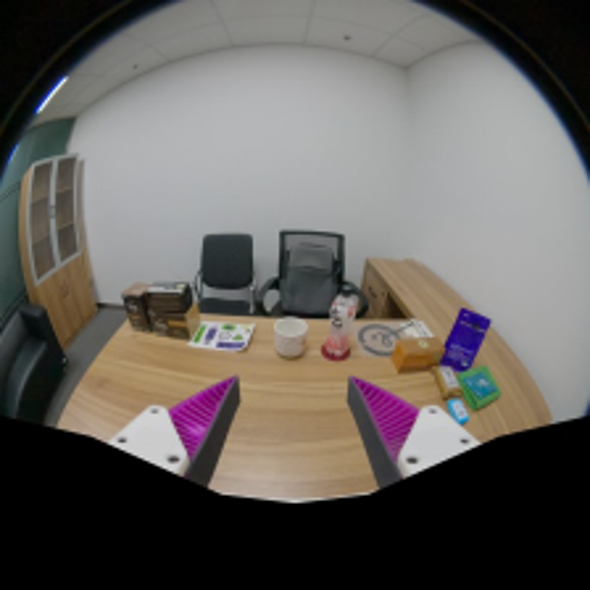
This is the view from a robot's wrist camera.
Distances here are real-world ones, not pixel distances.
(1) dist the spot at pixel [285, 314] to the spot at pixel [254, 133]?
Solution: That's roughly 135 cm.
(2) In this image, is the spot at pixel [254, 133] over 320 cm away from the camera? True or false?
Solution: false
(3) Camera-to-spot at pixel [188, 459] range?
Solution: About 6 cm from the camera.
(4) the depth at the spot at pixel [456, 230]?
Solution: The camera is 110 cm from the spot at pixel [456, 230].
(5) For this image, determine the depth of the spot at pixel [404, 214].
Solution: Around 172 cm.
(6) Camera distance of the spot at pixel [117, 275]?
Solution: Looks like 183 cm.
